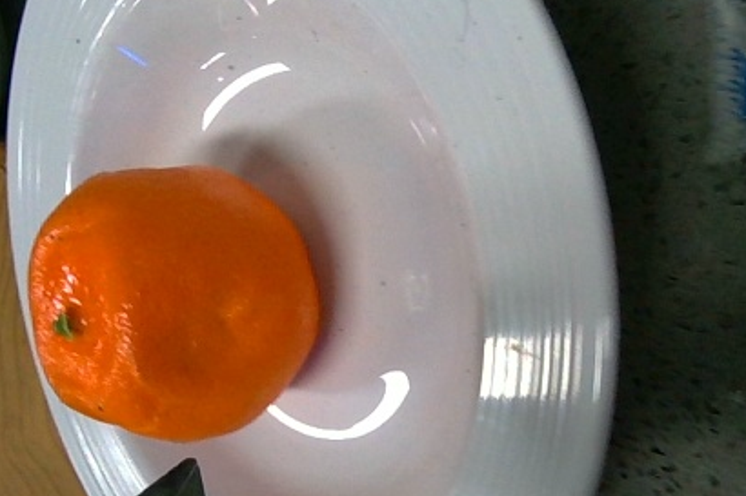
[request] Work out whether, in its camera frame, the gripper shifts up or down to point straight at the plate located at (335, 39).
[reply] up
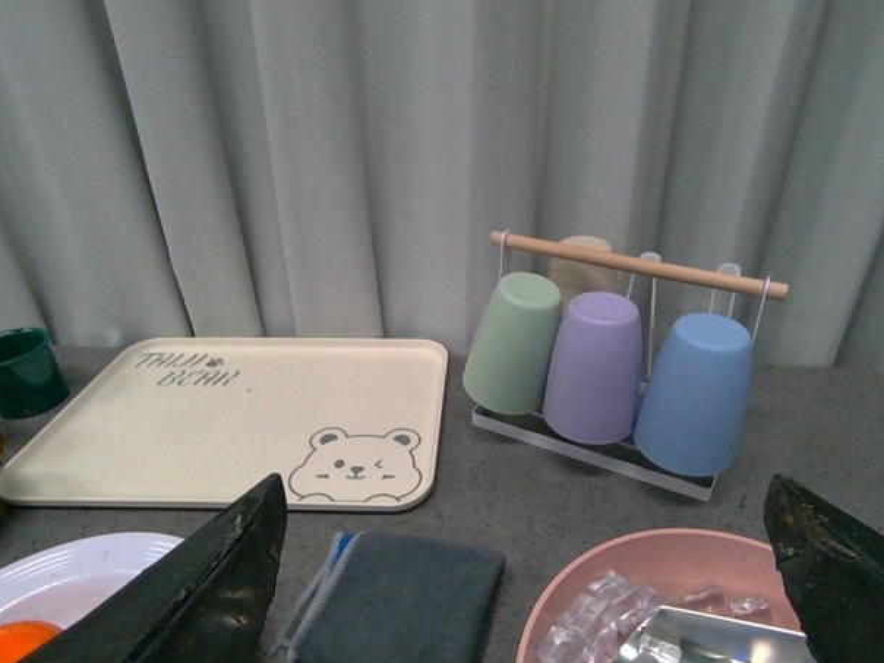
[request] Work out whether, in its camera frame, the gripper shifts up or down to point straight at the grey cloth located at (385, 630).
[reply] down
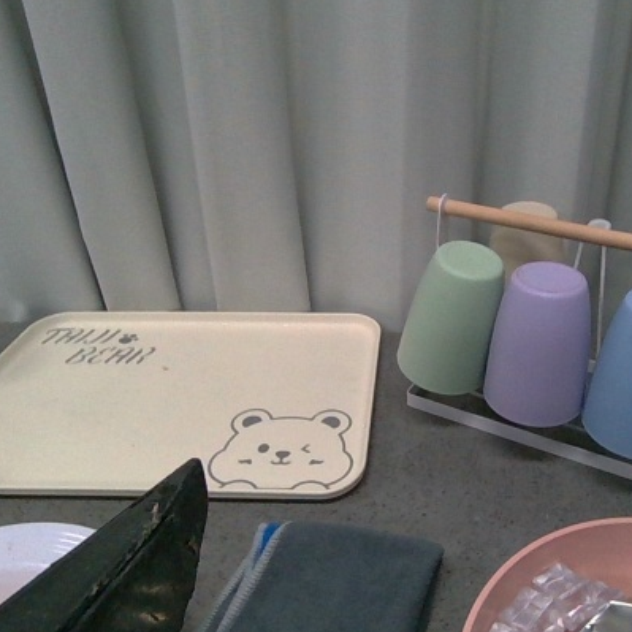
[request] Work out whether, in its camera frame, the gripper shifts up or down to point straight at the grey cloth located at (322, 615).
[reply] down
